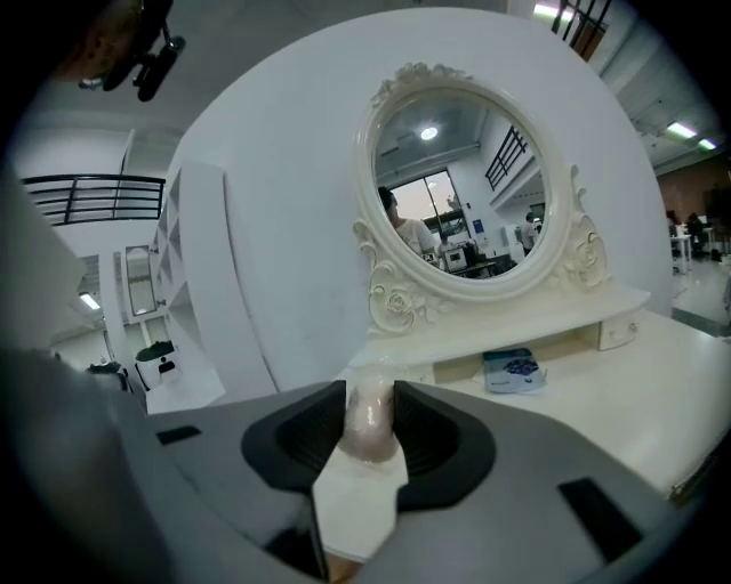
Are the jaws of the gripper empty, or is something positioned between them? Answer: Something is positioned between the jaws of the gripper.
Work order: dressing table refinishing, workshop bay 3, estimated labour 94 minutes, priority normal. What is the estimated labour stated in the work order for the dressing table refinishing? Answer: 94 minutes
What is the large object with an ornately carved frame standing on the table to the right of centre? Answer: A mirror
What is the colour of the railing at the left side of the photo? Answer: Black
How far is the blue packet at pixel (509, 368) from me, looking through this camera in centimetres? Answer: approximately 28.6 centimeters
